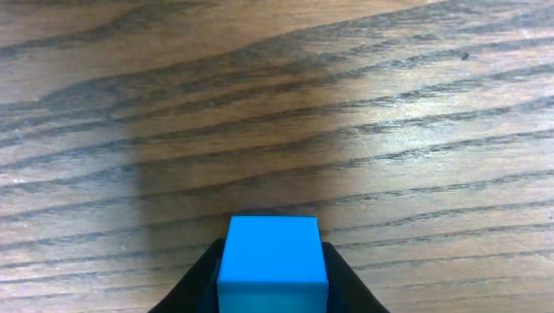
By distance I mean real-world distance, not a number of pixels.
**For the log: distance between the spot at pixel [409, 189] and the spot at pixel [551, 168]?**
3.9cm

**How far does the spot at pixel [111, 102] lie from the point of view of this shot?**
8.1cm

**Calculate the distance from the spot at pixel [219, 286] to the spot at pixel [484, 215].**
7.9cm

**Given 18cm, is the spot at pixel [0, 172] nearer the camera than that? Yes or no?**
Yes

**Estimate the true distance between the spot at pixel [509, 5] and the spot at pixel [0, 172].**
13.9cm

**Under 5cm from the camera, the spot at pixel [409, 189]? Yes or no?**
No

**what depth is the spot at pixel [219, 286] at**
7.3cm

